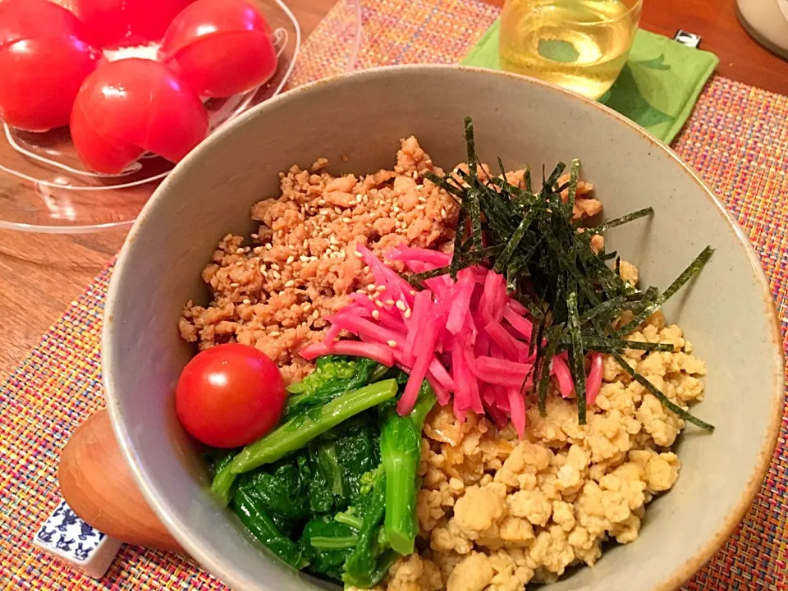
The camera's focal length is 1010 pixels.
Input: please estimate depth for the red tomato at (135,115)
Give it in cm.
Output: It's 36.8 centimeters away.
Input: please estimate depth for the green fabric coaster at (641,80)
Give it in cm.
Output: It's 39.1 centimeters away.
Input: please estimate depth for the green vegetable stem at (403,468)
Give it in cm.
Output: It's 26.0 centimeters away.
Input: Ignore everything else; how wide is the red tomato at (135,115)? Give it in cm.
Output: It measures about 4.9 centimeters.
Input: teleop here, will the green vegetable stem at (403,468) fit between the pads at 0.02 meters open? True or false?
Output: true
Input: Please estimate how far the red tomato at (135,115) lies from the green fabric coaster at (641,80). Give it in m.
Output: Best guess: 0.192 meters.
